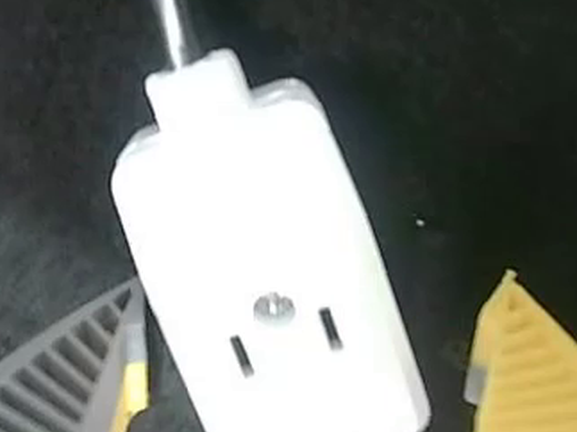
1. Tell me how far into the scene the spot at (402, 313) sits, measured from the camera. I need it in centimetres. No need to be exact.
approximately 13 cm
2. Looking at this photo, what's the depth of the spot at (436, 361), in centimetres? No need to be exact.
approximately 14 cm
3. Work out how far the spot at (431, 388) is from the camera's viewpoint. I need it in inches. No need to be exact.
approximately 6 in
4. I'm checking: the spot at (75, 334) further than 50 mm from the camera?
yep
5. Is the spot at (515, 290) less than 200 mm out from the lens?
yep
